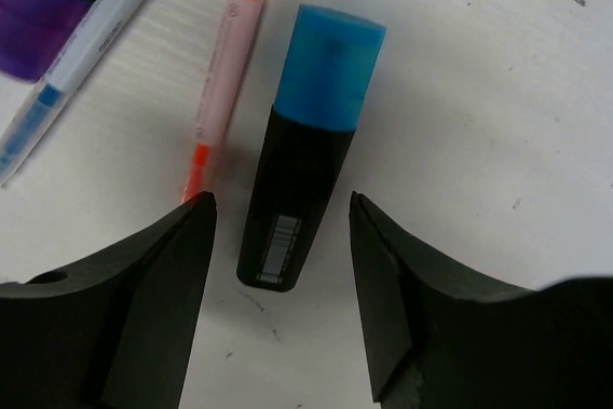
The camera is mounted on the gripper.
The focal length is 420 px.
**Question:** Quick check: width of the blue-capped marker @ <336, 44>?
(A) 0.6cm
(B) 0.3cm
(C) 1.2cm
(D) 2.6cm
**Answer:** D

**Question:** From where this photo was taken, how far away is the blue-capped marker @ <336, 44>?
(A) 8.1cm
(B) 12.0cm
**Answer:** B

